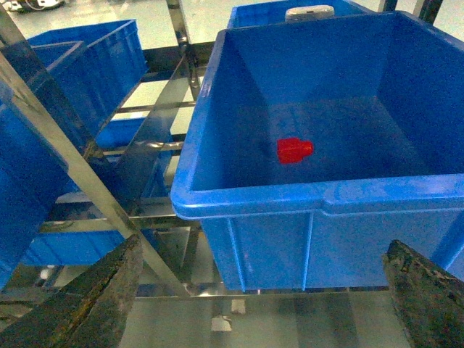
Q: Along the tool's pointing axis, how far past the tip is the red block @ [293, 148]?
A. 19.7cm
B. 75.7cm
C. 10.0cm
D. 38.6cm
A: D.
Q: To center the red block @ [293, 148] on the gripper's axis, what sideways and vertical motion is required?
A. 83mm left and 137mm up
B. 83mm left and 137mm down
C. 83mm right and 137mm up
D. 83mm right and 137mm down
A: D.
